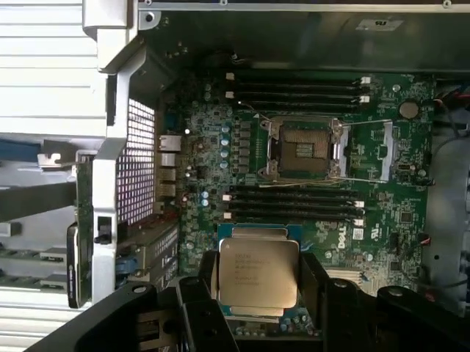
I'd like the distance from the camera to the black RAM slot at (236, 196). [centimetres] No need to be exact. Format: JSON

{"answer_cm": 34}

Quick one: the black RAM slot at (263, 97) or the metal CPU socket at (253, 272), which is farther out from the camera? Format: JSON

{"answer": "black RAM slot"}

